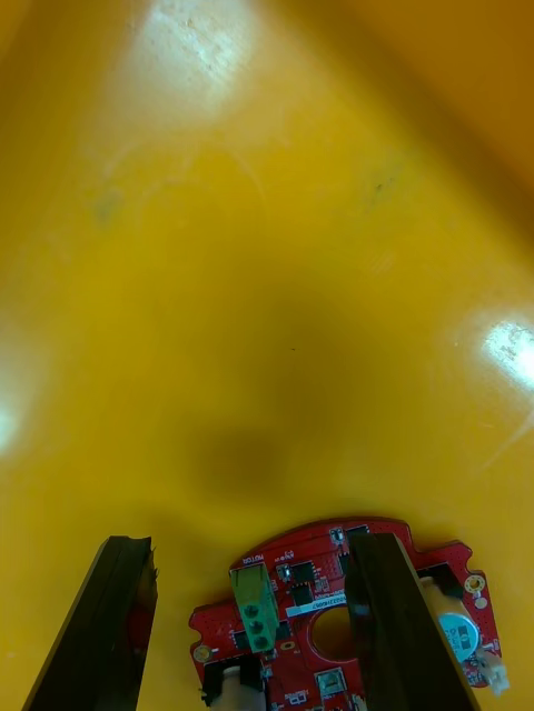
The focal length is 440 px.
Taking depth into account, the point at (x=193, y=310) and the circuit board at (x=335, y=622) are 0.106 m apart.
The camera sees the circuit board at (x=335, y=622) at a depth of 0.134 m.
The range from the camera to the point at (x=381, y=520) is 0.125 m.
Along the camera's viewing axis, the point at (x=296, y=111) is 0.092 m out.
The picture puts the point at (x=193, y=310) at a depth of 0.104 m.
